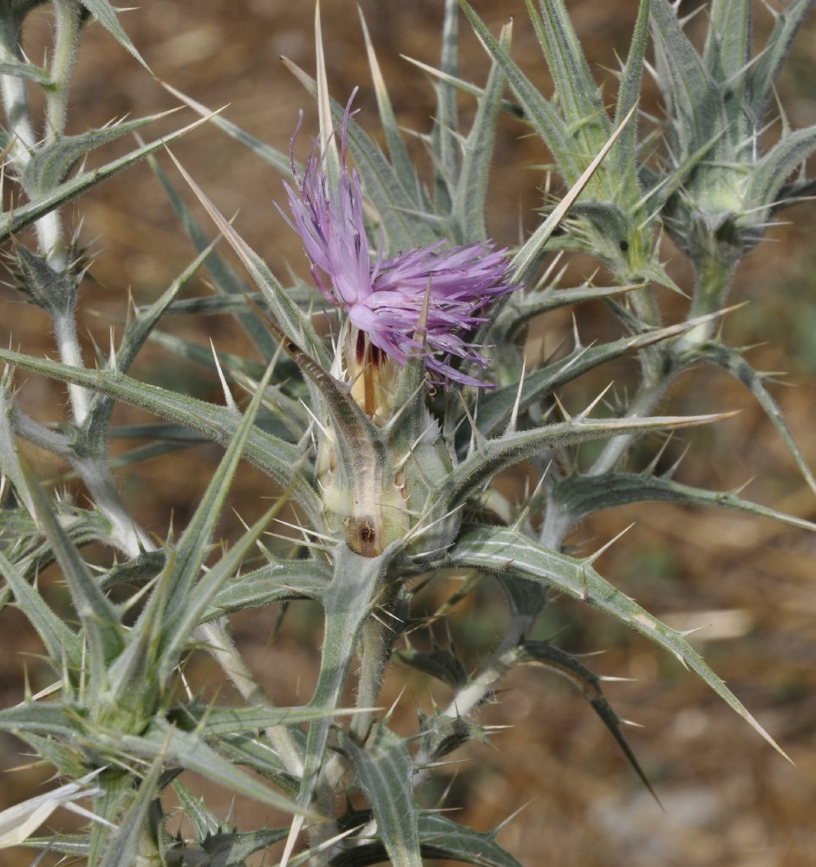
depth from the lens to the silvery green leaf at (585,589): 12.9 cm
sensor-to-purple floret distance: 13.8 cm
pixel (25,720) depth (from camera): 11.4 cm
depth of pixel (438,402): 14.2 cm
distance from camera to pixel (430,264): 13.8 cm
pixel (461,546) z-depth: 14.0 cm
